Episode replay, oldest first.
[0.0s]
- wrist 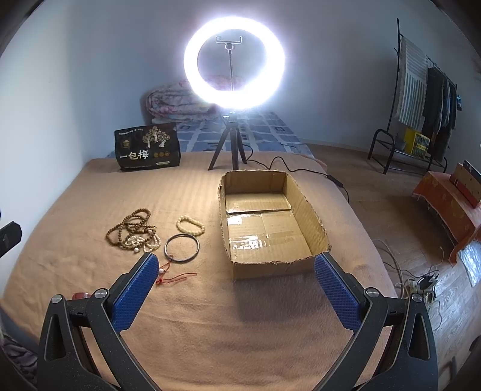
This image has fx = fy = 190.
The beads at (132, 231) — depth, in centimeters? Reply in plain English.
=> That's 35.6 cm.
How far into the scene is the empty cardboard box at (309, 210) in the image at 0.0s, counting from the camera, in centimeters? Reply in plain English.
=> Close to 35.2 cm.
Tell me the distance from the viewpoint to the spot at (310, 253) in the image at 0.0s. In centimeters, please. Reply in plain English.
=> 32.3 cm or so.
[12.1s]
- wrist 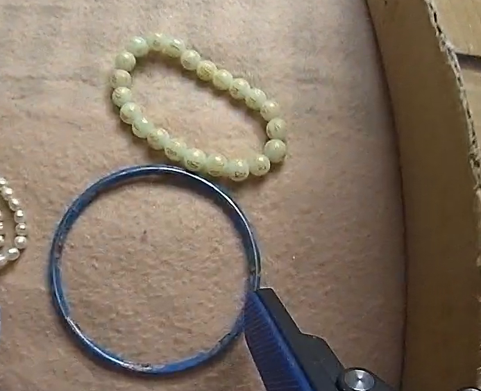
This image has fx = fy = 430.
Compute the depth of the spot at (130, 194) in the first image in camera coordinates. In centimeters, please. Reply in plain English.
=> About 47.9 cm from the camera.
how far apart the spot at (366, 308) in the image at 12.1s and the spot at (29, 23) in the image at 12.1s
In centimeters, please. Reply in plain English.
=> The distance is about 17.6 cm.
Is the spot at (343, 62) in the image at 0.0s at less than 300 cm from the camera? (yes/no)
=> yes
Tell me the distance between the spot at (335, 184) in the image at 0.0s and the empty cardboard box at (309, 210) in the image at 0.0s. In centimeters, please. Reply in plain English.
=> About 29.7 cm, straight-line.
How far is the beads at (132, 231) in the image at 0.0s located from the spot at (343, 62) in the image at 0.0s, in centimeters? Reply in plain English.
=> roughly 209.7 cm
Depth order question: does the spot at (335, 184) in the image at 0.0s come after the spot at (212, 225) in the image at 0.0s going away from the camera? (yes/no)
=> yes
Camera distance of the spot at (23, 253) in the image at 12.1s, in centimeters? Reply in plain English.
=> About 13.4 cm from the camera.
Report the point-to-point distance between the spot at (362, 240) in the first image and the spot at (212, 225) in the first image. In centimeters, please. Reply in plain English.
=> It comes to 35.8 cm.
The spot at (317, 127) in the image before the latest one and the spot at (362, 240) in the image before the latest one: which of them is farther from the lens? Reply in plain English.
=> The spot at (317, 127) in the image before the latest one.
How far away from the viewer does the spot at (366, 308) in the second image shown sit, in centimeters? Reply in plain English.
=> That's 14.3 cm.
